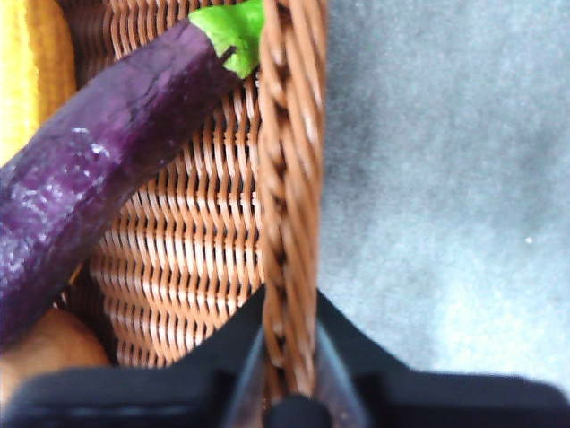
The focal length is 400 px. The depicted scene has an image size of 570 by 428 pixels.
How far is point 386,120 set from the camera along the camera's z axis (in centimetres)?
14.2

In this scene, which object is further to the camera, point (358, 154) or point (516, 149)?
point (358, 154)

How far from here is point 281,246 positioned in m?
0.09

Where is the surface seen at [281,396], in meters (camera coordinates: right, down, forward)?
(-0.001, 0.044, 0.098)

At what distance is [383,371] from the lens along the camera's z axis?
0.08 m

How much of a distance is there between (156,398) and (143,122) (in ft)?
0.31

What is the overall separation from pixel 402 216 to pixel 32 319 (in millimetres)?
134

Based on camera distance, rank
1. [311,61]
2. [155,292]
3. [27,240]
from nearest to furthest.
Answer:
[311,61] < [27,240] < [155,292]

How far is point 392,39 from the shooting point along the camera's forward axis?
136 millimetres

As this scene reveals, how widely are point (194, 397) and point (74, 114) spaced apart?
0.344 feet

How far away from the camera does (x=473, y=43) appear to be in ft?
0.42

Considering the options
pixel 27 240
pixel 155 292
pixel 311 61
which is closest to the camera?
pixel 311 61

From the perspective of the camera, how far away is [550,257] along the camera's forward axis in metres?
0.13

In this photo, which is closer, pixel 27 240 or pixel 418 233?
pixel 27 240

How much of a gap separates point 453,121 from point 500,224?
38 millimetres

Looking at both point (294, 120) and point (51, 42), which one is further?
point (51, 42)

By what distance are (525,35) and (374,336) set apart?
0.380 ft

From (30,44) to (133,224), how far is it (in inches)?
3.22

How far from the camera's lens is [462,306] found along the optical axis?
0.14 metres

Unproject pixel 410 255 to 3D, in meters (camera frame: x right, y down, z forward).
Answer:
(0.046, 0.015, 0.148)

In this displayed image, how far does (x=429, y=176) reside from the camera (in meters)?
0.14

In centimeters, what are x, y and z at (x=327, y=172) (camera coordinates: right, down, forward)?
(1.6, -1.6, 15.5)

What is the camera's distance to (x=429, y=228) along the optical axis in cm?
14.3
